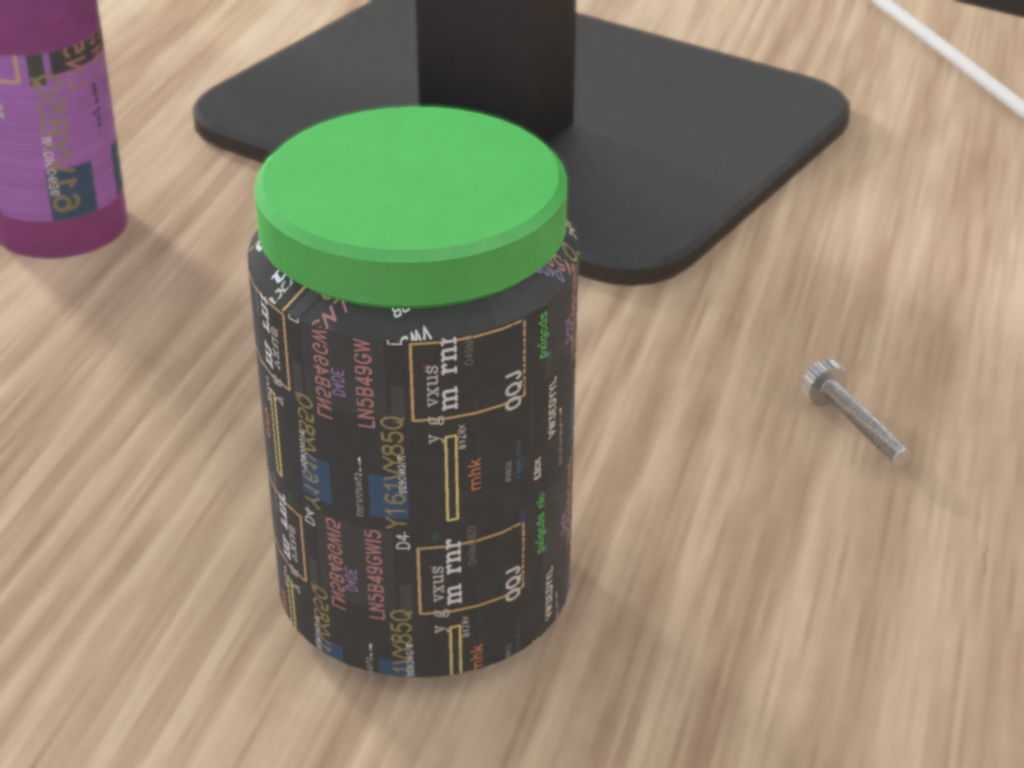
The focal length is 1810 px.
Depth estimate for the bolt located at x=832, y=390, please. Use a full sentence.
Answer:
Measured from the camera, the bolt located at x=832, y=390 is 55.1 cm away.
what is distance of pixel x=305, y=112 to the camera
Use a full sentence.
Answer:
The distance between the lens and pixel x=305, y=112 is 69.9 cm.
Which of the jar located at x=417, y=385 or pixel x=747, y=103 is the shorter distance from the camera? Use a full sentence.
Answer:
Between the jar located at x=417, y=385 and pixel x=747, y=103, the one that comes first in depth is the jar located at x=417, y=385.
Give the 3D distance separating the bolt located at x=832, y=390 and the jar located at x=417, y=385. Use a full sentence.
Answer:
As the crow flies, the bolt located at x=832, y=390 to the jar located at x=417, y=385 is 19.0 cm.
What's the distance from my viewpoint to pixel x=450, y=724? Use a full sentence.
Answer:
In camera coordinates, pixel x=450, y=724 has a depth of 45.0 cm.
